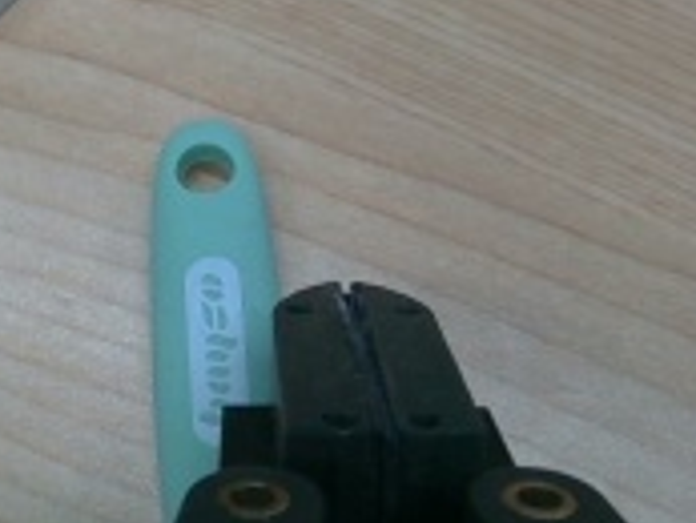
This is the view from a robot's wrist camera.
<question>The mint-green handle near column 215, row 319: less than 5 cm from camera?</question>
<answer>no</answer>
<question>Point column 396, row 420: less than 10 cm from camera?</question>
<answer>yes</answer>
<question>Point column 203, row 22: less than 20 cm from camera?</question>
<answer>yes</answer>
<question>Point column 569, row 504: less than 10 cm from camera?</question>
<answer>yes</answer>
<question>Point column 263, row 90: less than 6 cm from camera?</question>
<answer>no</answer>
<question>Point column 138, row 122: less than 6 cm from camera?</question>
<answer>no</answer>
